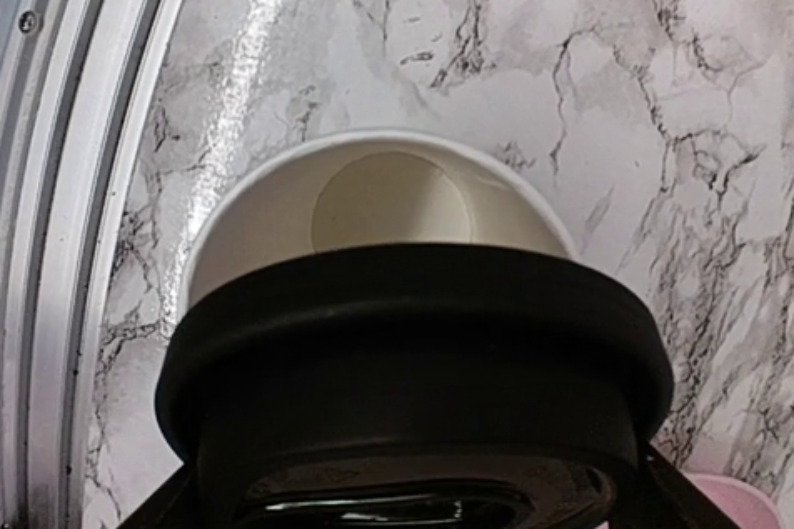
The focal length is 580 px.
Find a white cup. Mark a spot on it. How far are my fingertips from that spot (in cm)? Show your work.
Where the fingertips would meet: pixel (423, 482), depth ≈ 9.4 cm
White cup: pixel (354, 187), depth ≈ 20.4 cm
Ahead = object depth - fingertip depth = 20.4 - 9.4 = 11.0 cm
Right of the fingertips ≈ -2.3 cm
Down from the fingertips ≈ -5.3 cm
Distance = sqrt(ahead^2 + right^2 + down^2) = sqrt(11.0^2 + (-2.3)^2 + (-5.3)^2) = 12.4 cm
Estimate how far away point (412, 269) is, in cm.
6.9
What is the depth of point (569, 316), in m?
0.072
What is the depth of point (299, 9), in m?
0.215
